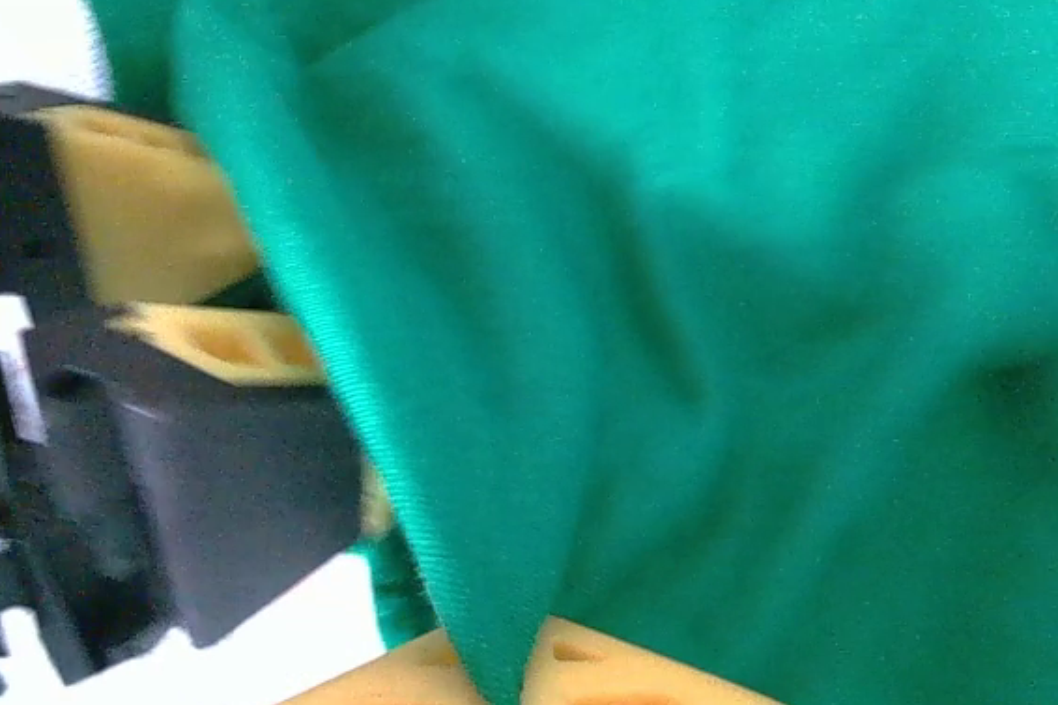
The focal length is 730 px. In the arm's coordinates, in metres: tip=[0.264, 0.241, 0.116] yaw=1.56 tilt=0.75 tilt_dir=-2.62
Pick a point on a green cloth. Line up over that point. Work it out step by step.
Green cloth: pixel (675, 236)
Going straight down, the gripper lands at: (654, 588)
Gap right in the image ≈ 0.009 m
Gap up in the image ≈ 0.081 m
Image right, in the arm's axes = (cos(yaw), sin(yaw)) = (cos(1.56), sin(1.56)) = (0.011, 1.000)
Image up, in the arm's axes = (-sin(yaw), cos(yaw)) = (-1.000, 0.011)
Move = gap right · image right + gap up · image up = 0.009 · (0.011, 1.000) + 0.081 · (-1.000, 0.011) = (-0.081, 0.010) m
Goal = tip + move = (0.264, 0.241) + (-0.081, 0.010) = (0.183, 0.251) m
Distance to move = √((-0.081)² + 0.010²) = 0.082 m
Lined up to begin with (within 0.02 m)? 0.082 ≥ 0.02, so no
